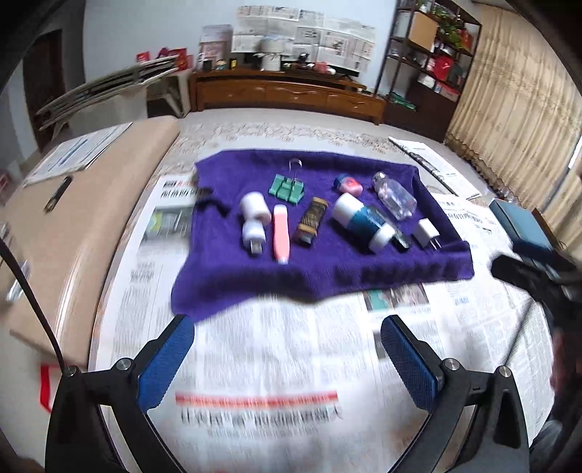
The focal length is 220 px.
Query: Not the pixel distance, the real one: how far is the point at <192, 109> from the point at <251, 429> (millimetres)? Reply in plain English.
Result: The real-world distance between the point at <192, 109> and the point at <251, 429> is approximately 2226 millimetres.
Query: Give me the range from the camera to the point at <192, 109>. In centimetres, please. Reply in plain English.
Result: The point at <192, 109> lies at roughly 160.3 centimetres from the camera.
